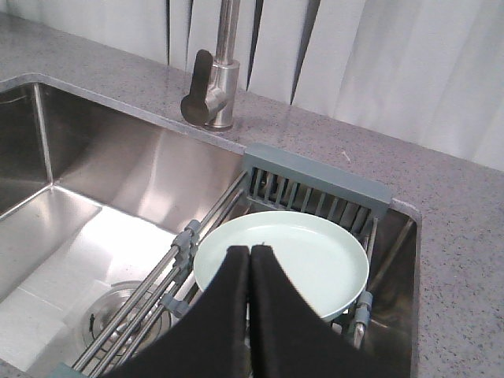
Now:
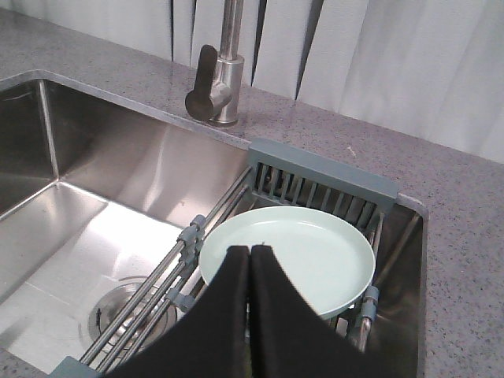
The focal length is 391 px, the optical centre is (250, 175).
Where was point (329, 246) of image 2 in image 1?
[323, 251]
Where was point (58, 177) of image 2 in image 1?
[52, 181]
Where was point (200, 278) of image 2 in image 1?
[194, 284]
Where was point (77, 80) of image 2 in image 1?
[72, 84]
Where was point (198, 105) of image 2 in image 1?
[193, 110]
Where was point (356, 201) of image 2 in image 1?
[350, 207]
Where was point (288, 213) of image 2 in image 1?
[283, 218]
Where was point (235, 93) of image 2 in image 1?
[230, 97]
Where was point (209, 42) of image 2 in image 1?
[205, 47]
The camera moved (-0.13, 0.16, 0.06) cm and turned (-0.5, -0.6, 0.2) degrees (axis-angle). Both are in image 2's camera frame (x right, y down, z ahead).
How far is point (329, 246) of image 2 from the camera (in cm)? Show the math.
Same point in image 1: (323, 251)
Lens distortion: small
Without the rotation = (323, 251) rotated by (0.5, 0.6, -0.2) degrees = (327, 247)
Shift in x = 327 - 329 = -2 px, too small to triangulate
Depth by eye: about 44.7 cm
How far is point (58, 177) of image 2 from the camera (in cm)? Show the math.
Same point in image 1: (52, 181)
Lens distortion: small
Without the rotation = (52, 181) rotated by (0.5, 0.6, -0.2) degrees = (57, 178)
Shift in x = 57 - 58 = -1 px, too small to triangulate
Depth by eye: about 69.0 cm
